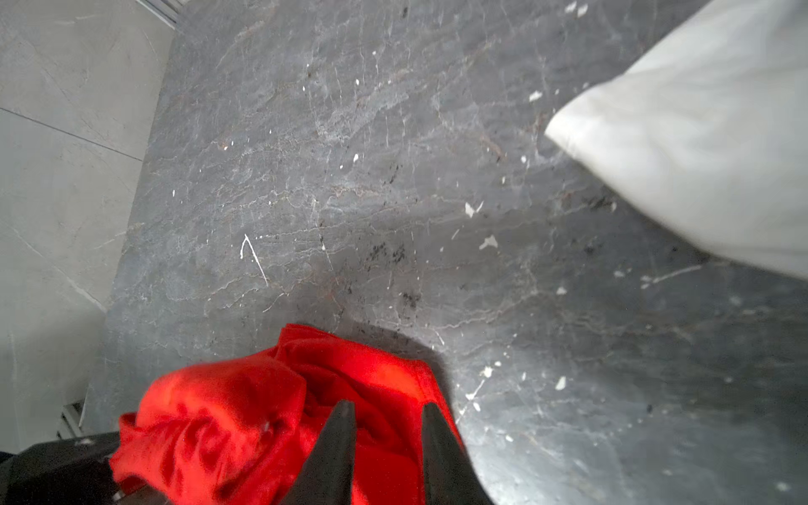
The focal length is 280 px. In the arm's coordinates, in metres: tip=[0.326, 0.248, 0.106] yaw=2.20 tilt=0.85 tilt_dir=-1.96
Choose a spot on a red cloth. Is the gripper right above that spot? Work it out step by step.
Red cloth: at (220, 434)
Spot straight below the gripper: (463, 371)
Offset right in the picture ≈ -0.087 m
Offset up in the picture ≈ -0.019 m
Picture right, in the arm's axes = (cos(yaw), sin(yaw)) = (cos(2.20), sin(2.20)) = (-0.589, 0.808)
Picture up, in the arm's axes = (-sin(yaw), cos(yaw)) = (-0.808, -0.589)
Move = offset right × picture right + offset up × picture up = -0.087 × (-0.589, 0.808) + (-0.019) × (-0.808, -0.589) = (0.067, -0.059) m
New position = tip + move = (0.326, 0.248) + (0.067, -0.059) = (0.393, 0.189) m
Length of the move = √(0.067² + (-0.059)²) = 0.089 m
Lined up (within 0.02 m)? 0.089 ≥ 0.02, so no
